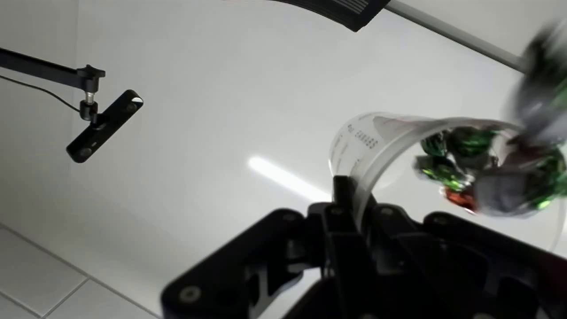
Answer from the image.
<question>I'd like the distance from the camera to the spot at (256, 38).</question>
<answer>About 40.1 inches.</answer>
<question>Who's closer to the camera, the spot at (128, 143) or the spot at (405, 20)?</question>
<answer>The spot at (405, 20).</answer>
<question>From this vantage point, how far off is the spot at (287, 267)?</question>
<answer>About 4.9 inches.</answer>
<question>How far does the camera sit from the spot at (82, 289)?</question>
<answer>About 73.9 inches.</answer>
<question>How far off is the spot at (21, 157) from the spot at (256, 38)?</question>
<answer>About 51.7 inches.</answer>
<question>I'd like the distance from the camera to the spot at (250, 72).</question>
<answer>About 42.3 inches.</answer>
